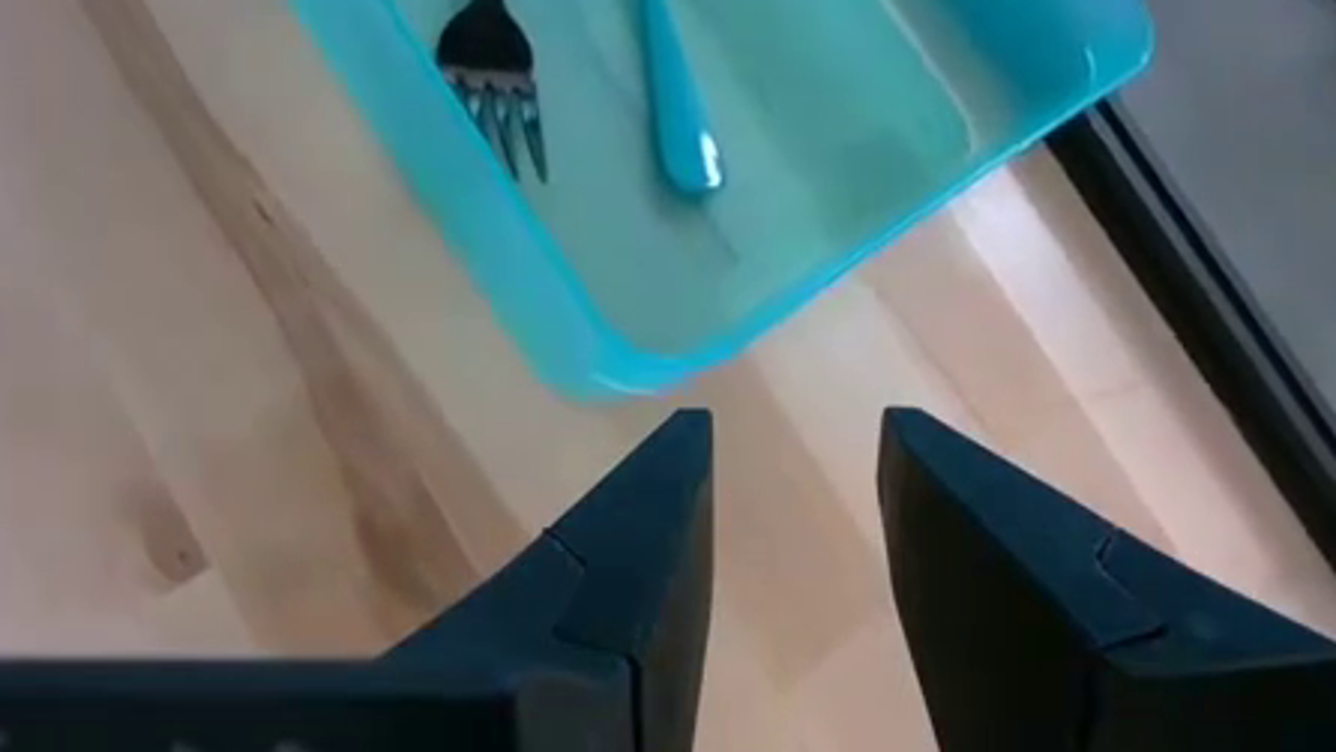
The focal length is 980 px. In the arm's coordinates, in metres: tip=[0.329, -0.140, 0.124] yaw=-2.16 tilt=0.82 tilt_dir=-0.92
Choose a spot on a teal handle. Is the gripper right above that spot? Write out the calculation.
Teal handle: at (687, 148)
Spot straight below the gripper: (579, 588)
Error right in the image ≈ 0.021 m
Error up in the image ≈ 0.115 m
Image right, in the arm's axes = (cos(yaw), sin(yaw)) = (cos(-2.16), sin(-2.16)) = (-0.556, -0.831)
Image up, in the arm's axes = (-sin(yaw), cos(yaw)) = (0.831, -0.556)
Move = error right · image right + error up · image up = 0.021 · (-0.556, -0.831) + 0.115 · (0.831, -0.556) = (0.084, -0.081) m
Goal = tip + move = (0.329, -0.140) + (0.084, -0.081) = (0.413, -0.221) m
Distance to move = √(0.084² + (-0.081)²) = 0.117 m
Lined up (within 0.02 m)? 0.117 ≥ 0.02, so no
